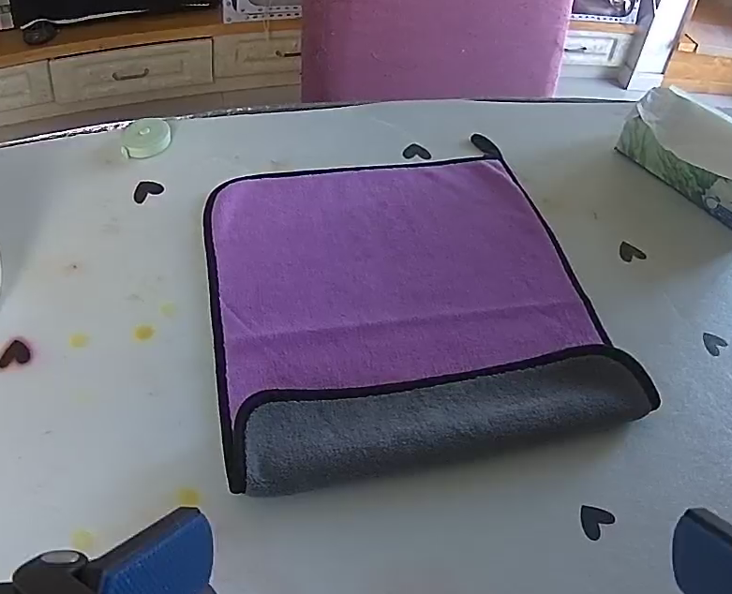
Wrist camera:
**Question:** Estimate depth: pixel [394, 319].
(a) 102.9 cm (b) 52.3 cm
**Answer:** b

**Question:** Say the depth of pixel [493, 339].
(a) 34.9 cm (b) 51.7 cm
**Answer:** b

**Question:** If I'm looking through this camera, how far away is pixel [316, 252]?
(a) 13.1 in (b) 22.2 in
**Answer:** b

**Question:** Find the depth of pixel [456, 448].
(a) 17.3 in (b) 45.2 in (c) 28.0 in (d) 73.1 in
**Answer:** a

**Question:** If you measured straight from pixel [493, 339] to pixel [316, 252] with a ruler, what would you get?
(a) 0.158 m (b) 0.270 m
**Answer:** a

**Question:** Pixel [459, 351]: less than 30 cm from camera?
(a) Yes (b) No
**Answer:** b

